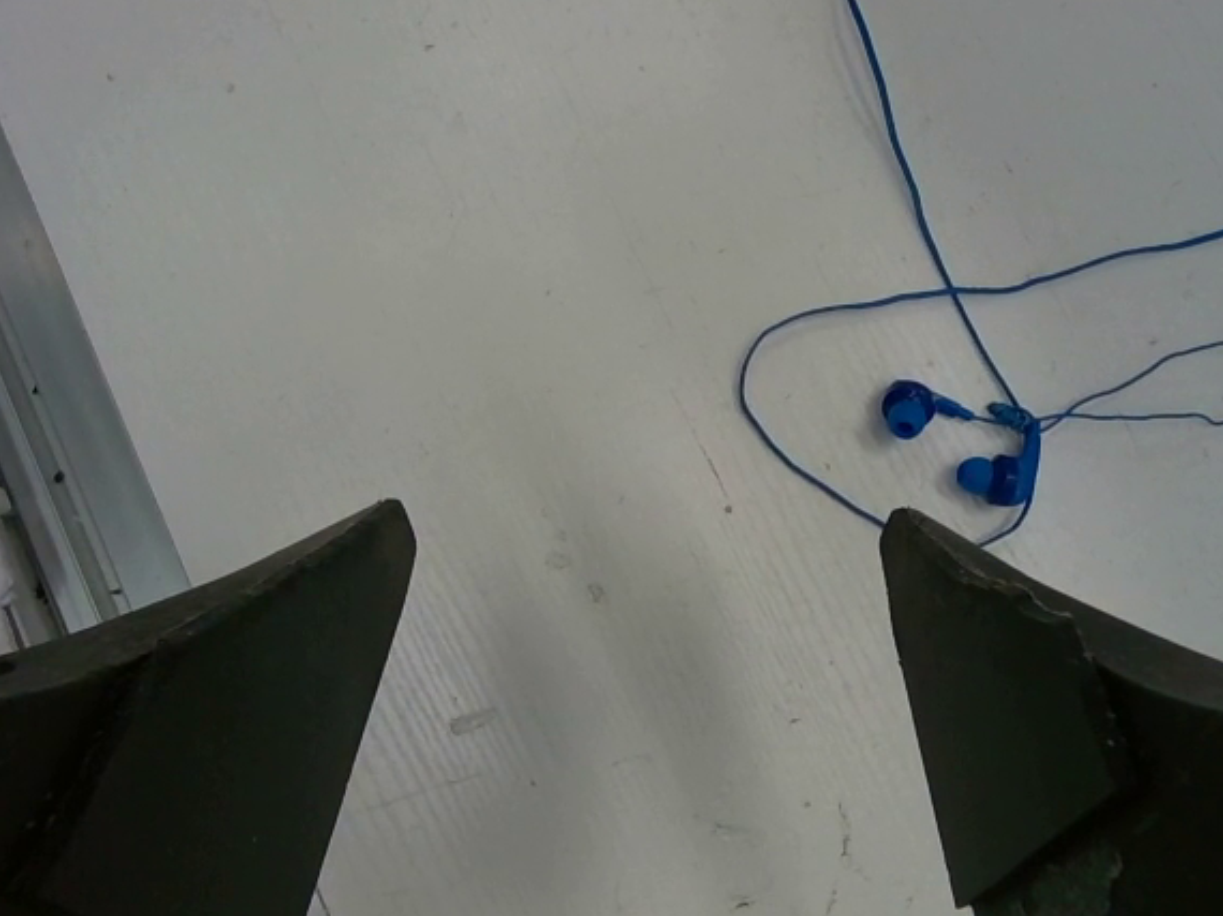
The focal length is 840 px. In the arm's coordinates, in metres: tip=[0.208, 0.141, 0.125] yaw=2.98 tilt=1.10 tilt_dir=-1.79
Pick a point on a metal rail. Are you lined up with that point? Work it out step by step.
Metal rail: at (69, 466)
Going straight down, the gripper lands at: (623, 565)
Error right in the image ≈ -0.165 m
Error up in the image ≈ 0.027 m
Image right, in the arm's axes = (cos(yaw), sin(yaw)) = (cos(2.98), sin(2.98)) = (-0.987, 0.161)
Image up, in the arm's axes = (-sin(yaw), cos(yaw)) = (-0.161, -0.987)
Move = error right × image right + error up × image up = -0.165 × (-0.987, 0.161) + 0.027 × (-0.161, -0.987) = (0.159, -0.053) m
Target = tip + move = (0.208, 0.141) + (0.159, -0.053) = (0.367, 0.088) m
Length of the move = √(0.159² + (-0.053)²) = 0.168 m
Lined up (within 0.02 m)? 0.168 ≥ 0.02, so no
